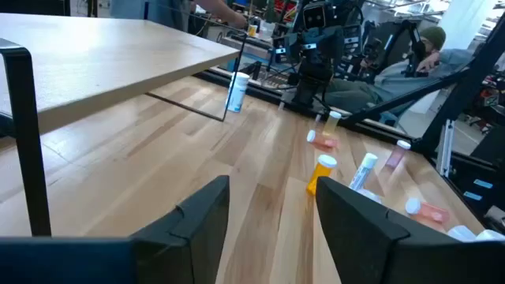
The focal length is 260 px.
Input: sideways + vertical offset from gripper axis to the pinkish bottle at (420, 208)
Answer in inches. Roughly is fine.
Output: Shift 10 in to the right and 7 in down.
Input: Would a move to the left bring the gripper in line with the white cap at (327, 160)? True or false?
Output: false
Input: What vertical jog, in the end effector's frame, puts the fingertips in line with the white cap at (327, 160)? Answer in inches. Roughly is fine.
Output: The up/down offset of the white cap at (327, 160) from the tool axis, in the gripper's own frame, is 4 in down.
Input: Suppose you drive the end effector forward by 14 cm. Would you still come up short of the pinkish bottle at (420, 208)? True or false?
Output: true
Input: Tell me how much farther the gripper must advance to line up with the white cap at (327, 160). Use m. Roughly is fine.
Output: Estimated 0.25 m.
